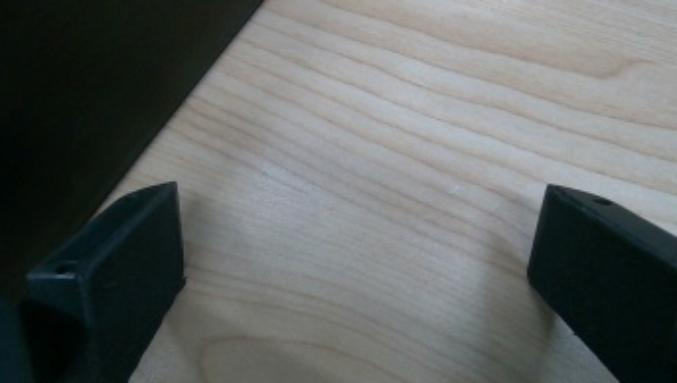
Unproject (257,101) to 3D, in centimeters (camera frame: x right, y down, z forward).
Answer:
(-2.4, -2.6, 12.4)

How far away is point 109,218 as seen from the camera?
0.232 ft

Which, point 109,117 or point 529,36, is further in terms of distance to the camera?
point 529,36

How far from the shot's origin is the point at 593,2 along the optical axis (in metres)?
0.147

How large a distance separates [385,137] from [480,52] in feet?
0.147

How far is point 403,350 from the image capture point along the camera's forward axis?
0.095 metres

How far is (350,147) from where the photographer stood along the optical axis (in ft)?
0.386

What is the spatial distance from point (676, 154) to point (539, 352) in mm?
70

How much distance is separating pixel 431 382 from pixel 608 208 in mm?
49

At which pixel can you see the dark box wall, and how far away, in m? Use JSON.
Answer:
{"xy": [44, 79], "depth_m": 0.075}

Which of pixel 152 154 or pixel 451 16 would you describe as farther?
pixel 451 16

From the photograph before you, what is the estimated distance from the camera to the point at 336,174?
0.114 m

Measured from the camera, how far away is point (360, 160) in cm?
11.6

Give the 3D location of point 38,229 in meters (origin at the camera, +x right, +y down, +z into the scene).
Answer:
(-0.063, 0.008, 0.086)

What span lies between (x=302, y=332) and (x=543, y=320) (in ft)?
0.177

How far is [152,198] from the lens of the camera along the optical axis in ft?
0.259

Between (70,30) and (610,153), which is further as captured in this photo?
(610,153)

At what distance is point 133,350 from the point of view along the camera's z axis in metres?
0.068
